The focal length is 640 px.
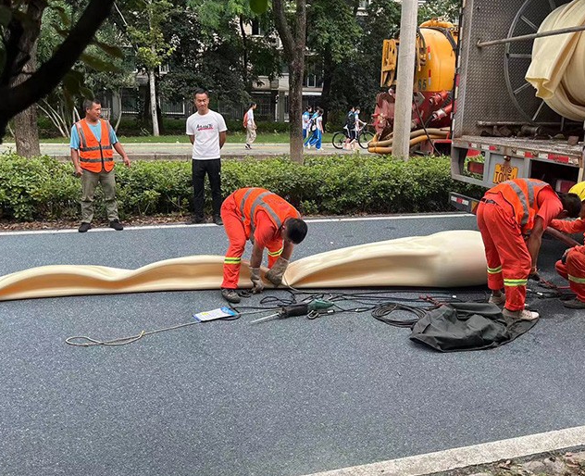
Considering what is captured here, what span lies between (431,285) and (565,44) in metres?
3.19

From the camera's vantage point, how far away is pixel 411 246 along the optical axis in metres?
6.12

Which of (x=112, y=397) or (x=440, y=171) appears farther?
(x=440, y=171)

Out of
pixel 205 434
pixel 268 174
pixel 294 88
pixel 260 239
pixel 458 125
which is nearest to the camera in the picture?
pixel 205 434

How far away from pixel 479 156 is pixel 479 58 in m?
1.28

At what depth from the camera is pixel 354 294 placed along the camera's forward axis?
591 centimetres

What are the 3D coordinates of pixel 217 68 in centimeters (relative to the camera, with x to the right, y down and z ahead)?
(-346, -791, 3026)

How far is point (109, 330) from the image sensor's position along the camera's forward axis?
197 inches

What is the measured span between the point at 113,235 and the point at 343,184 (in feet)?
11.2

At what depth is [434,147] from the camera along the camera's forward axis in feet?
45.5

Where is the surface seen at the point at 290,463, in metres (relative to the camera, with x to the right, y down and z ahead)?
(-0.01, 1.14, 3.23)

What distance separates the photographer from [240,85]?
30468 mm

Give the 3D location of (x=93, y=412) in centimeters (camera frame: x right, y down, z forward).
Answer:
(-115, 101, 375)

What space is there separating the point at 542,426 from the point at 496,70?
17.9 ft

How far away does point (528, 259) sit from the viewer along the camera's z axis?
5042mm

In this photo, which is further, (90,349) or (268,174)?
(268,174)

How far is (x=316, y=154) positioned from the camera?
22.5m

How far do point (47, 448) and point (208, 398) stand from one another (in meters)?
0.95

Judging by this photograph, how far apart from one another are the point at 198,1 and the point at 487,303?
2427 cm

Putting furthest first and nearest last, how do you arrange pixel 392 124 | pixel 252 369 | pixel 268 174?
pixel 392 124 > pixel 268 174 > pixel 252 369

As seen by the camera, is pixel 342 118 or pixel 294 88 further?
pixel 342 118

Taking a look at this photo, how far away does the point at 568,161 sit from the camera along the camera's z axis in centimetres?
612

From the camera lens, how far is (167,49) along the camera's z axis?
20997 mm
